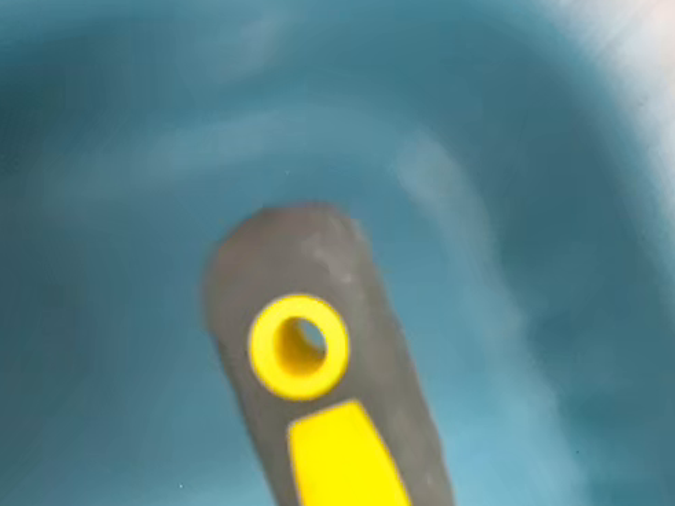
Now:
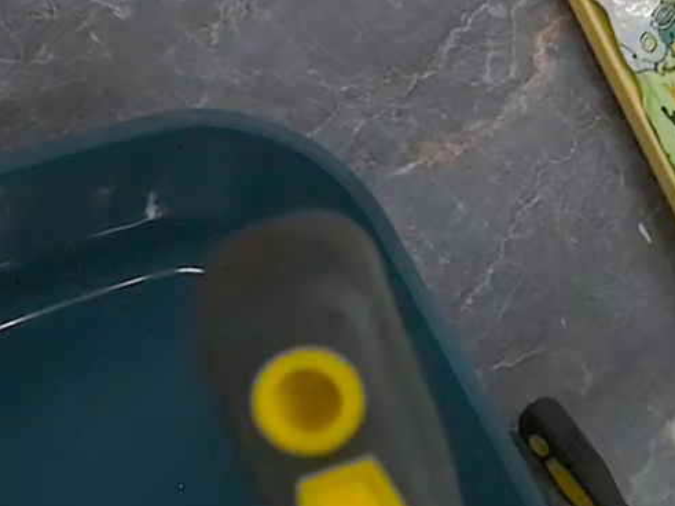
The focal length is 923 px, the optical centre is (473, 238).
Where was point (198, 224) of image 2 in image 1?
[325, 80]
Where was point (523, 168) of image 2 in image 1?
out of view
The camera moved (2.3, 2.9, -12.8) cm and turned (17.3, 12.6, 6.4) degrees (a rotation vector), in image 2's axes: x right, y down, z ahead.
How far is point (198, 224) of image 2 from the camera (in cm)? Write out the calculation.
Same point in image 1: (325, 80)
Lens distortion: small, but non-square pixels can throw off triangulation
Estimated depth ≈ 28.0 cm
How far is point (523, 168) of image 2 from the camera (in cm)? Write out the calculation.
Same point in image 1: out of view, so can't triangulate
Estimated depth ≈ 38.0 cm
